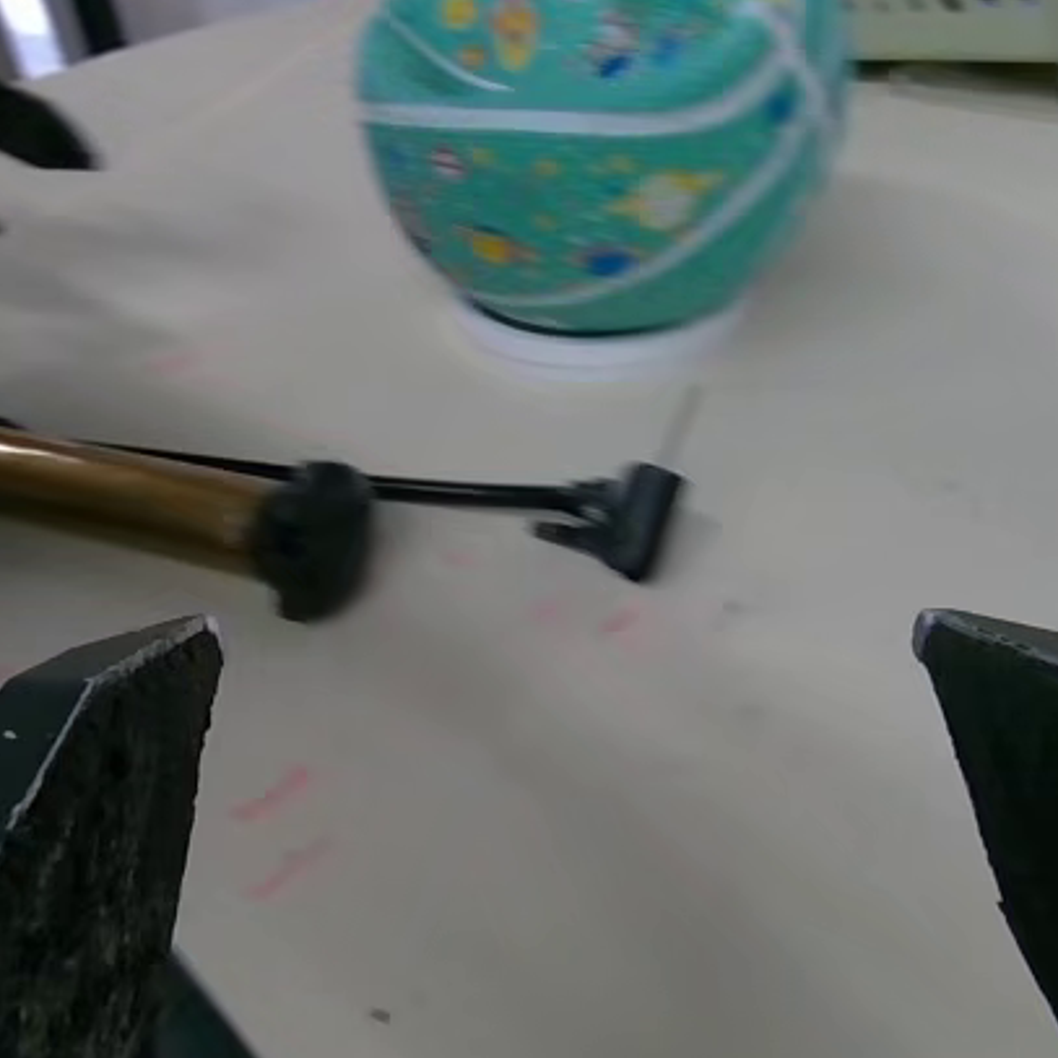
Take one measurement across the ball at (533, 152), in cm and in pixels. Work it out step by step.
Actual size: about 15.0 cm
Edge pixels: (367, 152), (833, 152)
Size in pixels = 833 - 367 = 466 px
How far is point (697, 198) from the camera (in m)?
0.298
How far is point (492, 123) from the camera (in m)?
0.298
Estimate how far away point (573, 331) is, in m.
0.366
